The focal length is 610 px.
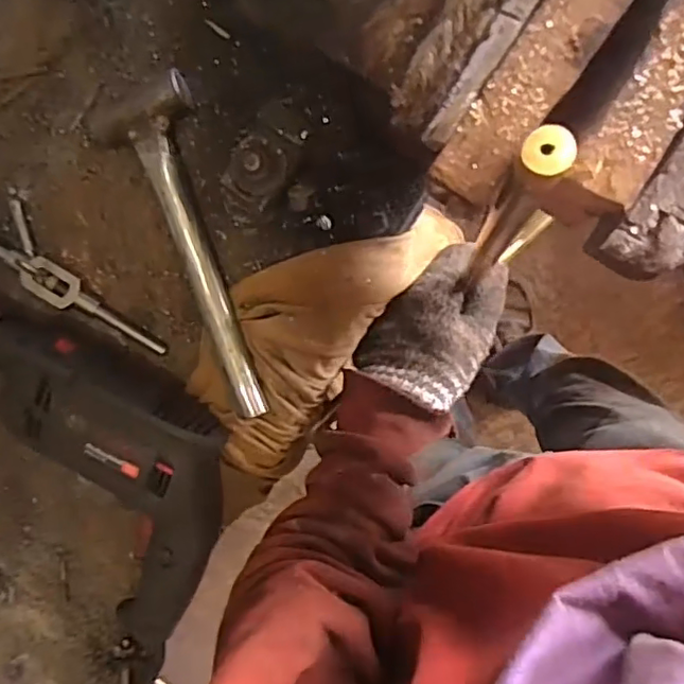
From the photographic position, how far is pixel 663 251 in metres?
0.21

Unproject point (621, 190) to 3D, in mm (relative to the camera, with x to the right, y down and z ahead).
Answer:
(91, -50, 207)

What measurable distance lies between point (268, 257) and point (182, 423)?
0.13m

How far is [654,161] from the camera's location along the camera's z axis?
0.673ft

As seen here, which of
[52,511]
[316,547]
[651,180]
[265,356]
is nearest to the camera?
[651,180]

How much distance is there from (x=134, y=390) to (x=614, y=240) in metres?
0.31

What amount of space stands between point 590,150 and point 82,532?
45.1 centimetres

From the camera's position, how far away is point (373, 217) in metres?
0.40

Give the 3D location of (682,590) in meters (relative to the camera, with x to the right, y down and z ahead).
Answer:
(0.134, 0.098, 0.256)

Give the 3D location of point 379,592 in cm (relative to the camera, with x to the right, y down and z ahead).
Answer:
(2.1, 14.9, 36.8)

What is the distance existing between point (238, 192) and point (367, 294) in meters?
0.11

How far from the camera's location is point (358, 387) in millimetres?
435

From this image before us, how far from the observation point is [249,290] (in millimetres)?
424

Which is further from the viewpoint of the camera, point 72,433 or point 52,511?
point 52,511

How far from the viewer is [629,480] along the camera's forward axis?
429mm

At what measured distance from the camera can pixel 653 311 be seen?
122.4cm

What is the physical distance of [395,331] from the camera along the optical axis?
444mm

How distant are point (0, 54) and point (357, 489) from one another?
409 mm

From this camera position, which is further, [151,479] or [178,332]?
[178,332]

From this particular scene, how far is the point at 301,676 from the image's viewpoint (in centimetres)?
32.9

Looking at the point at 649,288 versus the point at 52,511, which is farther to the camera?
the point at 649,288

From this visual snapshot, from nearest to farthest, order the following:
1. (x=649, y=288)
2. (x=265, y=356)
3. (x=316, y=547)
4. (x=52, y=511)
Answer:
1. (x=316, y=547)
2. (x=265, y=356)
3. (x=52, y=511)
4. (x=649, y=288)

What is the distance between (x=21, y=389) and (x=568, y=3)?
0.39 meters
